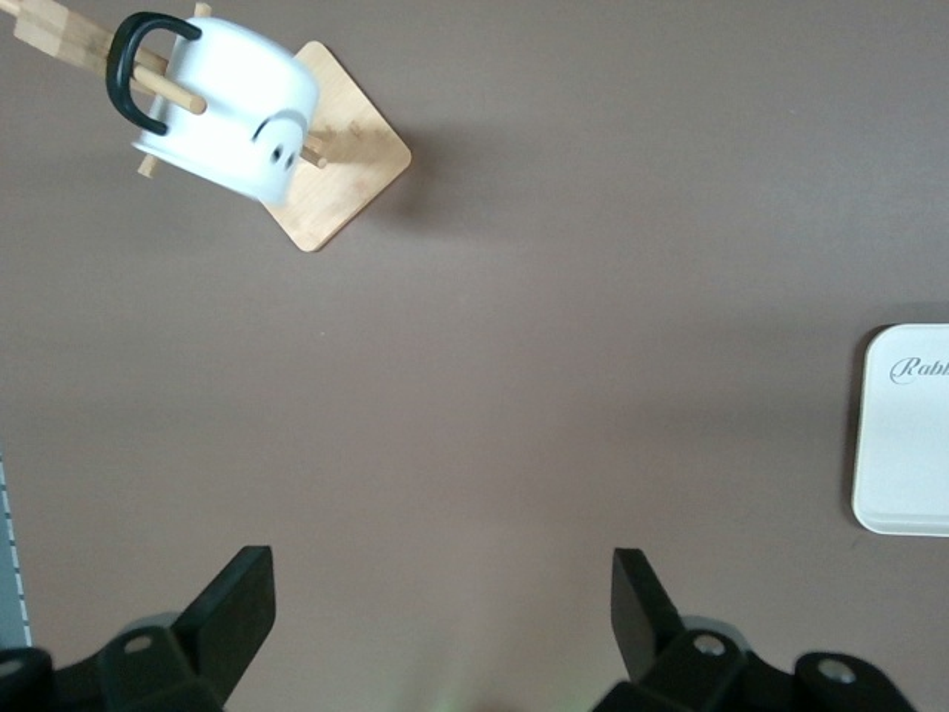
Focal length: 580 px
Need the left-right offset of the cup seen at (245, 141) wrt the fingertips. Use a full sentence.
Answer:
The off-center distance of the cup seen at (245, 141) from the gripper centerline is 12.8 centimeters left.
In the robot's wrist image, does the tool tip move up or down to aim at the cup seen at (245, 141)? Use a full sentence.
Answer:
For the fingers to point right at the cup seen at (245, 141), the wrist-cam view says move up.
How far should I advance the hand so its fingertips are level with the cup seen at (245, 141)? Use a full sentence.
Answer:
The forward offset of the cup seen at (245, 141) from the gripper's fingertips along the tool axis is 18.8 centimeters.
